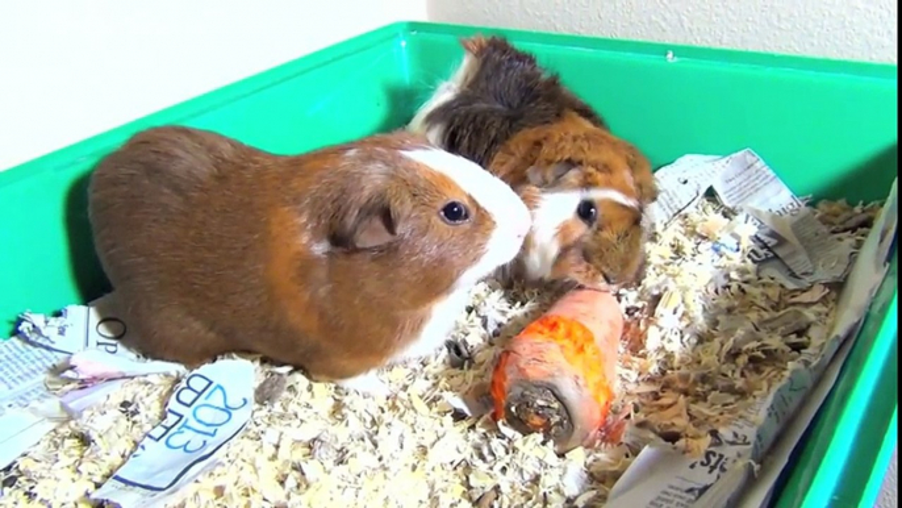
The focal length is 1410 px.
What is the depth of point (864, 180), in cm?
87.0
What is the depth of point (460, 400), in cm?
76.3
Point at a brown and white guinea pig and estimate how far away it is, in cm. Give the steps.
Location: (299, 249)
Endpoints: (94, 237), (516, 253)
Size in pixels = √((516 − 94)² + (253 − 237)²) = 422 px
Real size ≈ 22.1 cm
Distance = focal length × real size ÷ size in pixels = 1410 × 22.1 ÷ 422 = 73.8 cm
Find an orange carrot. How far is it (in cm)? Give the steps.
Location: (562, 370)
Endpoints: (530, 432), (601, 292)
Size in pixels = √((601 − 530)² + (432 − 292)²) = 157 px
Real size ≈ 7.9 cm
Distance = focal length × real size ÷ size in pixels = 1410 × 7.9 ÷ 157 = 70.9 cm
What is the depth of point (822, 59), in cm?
85.8
